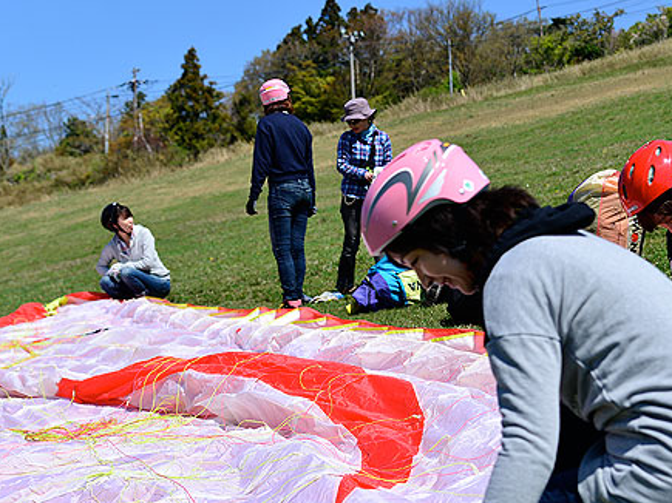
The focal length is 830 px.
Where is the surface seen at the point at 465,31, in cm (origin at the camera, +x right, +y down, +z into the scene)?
(774, -1313, 4993)

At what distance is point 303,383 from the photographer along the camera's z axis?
4.72 meters

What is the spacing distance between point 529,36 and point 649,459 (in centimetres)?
5449

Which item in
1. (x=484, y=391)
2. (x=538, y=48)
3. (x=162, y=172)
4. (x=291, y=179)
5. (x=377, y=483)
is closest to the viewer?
(x=377, y=483)

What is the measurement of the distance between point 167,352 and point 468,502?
3.33m

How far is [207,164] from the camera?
38.5 m

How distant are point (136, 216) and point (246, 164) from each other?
32.1ft

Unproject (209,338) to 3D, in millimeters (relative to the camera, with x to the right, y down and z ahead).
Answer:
(-972, 670, 6386)

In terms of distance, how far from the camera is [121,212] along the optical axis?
29.0 feet

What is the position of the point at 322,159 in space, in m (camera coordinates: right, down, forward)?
(-0.51, -3.36, 30.51)

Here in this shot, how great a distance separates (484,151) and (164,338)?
17122mm

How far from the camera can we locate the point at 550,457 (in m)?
1.97

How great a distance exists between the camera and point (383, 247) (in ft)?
7.73

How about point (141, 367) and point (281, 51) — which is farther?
point (281, 51)

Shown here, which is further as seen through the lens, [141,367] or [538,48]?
[538,48]

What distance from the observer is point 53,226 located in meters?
28.4

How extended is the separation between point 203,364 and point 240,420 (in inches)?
25.6

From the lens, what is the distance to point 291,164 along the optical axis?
782 cm

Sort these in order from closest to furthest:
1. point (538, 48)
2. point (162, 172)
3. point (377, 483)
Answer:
point (377, 483), point (162, 172), point (538, 48)

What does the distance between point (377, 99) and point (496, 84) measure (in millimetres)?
10080

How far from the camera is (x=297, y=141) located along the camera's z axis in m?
7.84

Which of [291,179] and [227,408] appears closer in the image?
[227,408]

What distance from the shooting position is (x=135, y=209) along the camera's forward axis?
94.3 feet
